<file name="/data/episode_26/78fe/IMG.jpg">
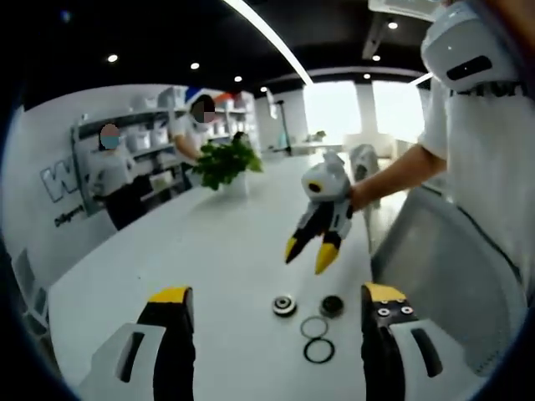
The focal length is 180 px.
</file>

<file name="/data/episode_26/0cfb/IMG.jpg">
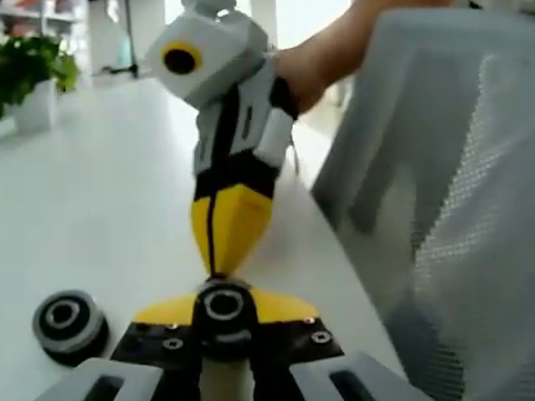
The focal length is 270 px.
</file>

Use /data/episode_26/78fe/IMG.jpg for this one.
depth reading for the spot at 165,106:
76.2 in
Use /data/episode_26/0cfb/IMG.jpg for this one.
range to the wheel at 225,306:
5.0 in
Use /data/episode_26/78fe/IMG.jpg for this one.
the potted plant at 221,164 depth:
32.0 in
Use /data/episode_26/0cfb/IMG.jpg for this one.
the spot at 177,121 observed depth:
19.3 in
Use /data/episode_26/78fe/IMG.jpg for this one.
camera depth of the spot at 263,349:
8.2 in
